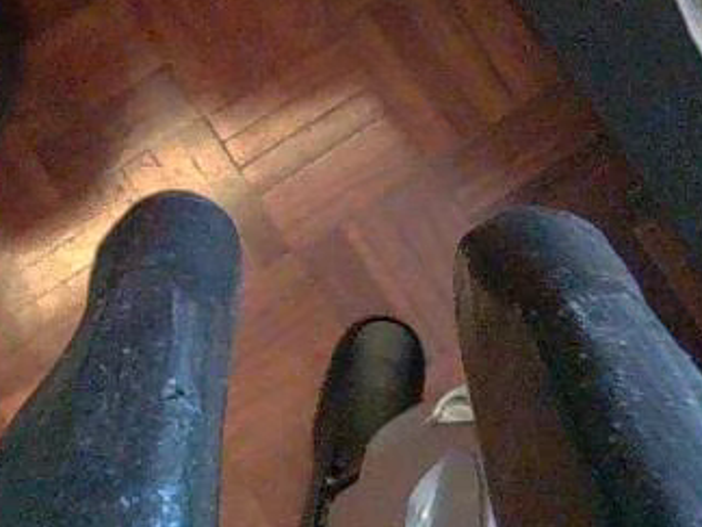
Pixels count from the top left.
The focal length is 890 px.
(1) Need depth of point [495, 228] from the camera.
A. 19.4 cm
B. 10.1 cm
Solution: B. 10.1 cm
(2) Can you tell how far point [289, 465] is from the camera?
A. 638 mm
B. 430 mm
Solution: A. 638 mm
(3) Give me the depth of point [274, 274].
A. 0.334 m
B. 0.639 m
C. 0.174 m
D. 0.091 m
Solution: B. 0.639 m
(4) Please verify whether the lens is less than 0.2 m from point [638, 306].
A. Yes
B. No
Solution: A. Yes
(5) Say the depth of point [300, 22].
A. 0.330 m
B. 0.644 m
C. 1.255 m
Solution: B. 0.644 m
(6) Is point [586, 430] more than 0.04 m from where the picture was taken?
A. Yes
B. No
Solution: A. Yes
